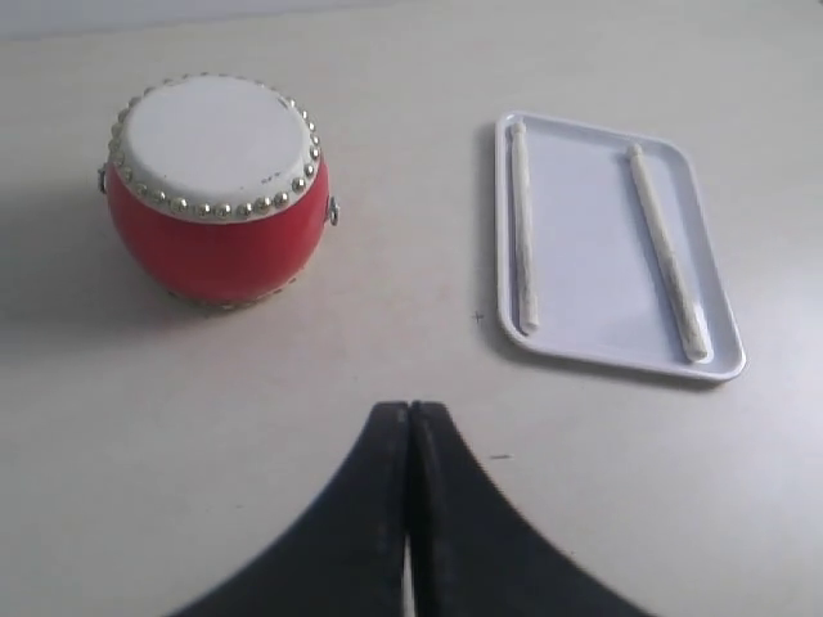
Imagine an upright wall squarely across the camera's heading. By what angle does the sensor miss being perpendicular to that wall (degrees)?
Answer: 35°
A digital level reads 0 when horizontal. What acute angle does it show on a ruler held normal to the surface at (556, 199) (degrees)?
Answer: 90°
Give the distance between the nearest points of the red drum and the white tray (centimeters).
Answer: 13.1 cm
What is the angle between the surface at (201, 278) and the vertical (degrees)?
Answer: 1°
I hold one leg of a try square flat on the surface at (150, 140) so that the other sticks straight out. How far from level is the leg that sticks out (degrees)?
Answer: 90°
